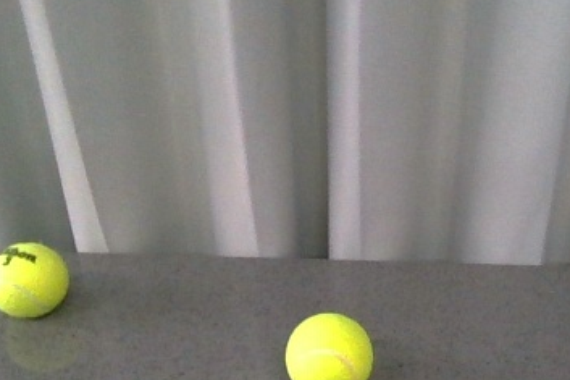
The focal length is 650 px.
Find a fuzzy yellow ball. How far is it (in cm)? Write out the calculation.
Location: (328, 356)
Edges: (286, 357), (372, 357)
Size in the image = 372 - 286 = 86 px
Physical size: about 6.4 cm
Distance from the camera = focal length * physical size / size in the image = 650 * 6.4 / 86 = 48.4 cm
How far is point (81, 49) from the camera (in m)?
0.58
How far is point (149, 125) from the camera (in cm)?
65.3
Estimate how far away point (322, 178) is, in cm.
68.6
